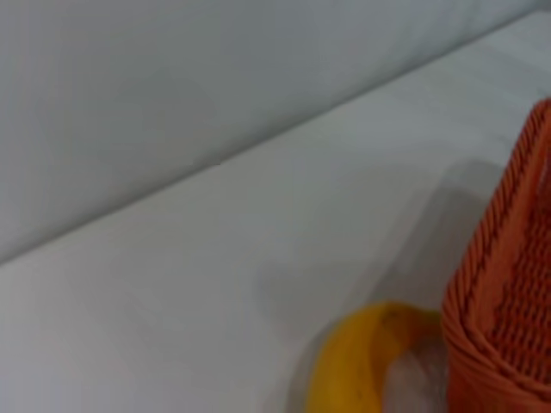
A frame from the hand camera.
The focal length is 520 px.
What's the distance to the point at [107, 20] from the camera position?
Roughly 35.1 cm
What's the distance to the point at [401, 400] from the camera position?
Roughly 32.5 cm
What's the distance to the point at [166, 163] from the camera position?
Roughly 47.0 cm
